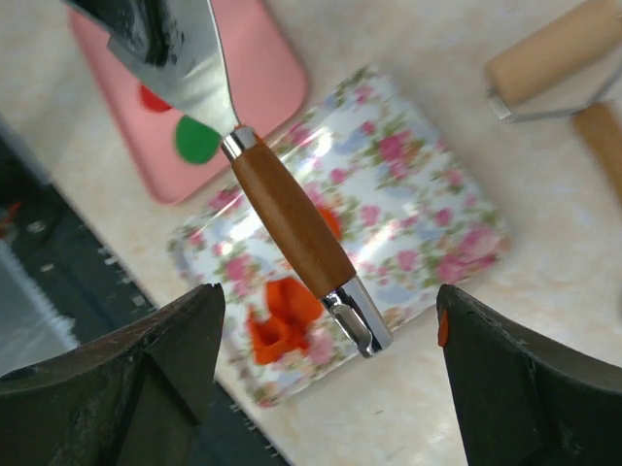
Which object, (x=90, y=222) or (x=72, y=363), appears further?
(x=90, y=222)

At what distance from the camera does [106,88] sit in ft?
1.707

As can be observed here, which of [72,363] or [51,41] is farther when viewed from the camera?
[51,41]

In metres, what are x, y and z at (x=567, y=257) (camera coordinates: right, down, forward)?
(0.212, 0.020, 0.331)

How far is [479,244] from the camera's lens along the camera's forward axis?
0.356 meters

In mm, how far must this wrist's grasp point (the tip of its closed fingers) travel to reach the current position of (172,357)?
60

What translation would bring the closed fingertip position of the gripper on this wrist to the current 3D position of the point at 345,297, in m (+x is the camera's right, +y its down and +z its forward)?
(0.010, 0.008, 0.043)

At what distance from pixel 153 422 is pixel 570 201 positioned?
350mm

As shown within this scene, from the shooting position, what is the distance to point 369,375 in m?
0.394

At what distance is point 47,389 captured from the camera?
0.064 m

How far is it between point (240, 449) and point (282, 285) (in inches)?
7.25

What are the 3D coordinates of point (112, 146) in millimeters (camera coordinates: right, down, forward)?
(-241, -106, 527)

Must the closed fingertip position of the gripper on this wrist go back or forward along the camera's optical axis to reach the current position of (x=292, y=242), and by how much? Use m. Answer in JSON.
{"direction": "forward", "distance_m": 0.045}

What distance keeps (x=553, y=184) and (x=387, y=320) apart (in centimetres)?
18.6

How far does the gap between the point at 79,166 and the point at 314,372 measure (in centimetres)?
39.4

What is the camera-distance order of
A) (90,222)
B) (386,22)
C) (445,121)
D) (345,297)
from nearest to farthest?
(345,297) < (445,121) < (386,22) < (90,222)

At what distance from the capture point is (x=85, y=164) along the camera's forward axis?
0.545 meters

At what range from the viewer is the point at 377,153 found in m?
0.393

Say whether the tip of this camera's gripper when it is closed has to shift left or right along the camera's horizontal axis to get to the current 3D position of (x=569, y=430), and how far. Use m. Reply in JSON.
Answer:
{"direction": "right", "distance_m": 0.034}

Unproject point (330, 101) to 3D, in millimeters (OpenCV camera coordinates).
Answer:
(20, -129, 412)

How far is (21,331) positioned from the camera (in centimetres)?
57.2

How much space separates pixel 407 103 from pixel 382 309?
192mm

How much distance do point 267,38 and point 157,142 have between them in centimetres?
17.1

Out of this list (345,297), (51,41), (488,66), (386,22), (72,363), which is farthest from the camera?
(51,41)

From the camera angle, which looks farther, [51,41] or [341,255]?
[51,41]

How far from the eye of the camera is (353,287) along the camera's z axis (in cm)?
19.3

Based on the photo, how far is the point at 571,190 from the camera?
330 mm
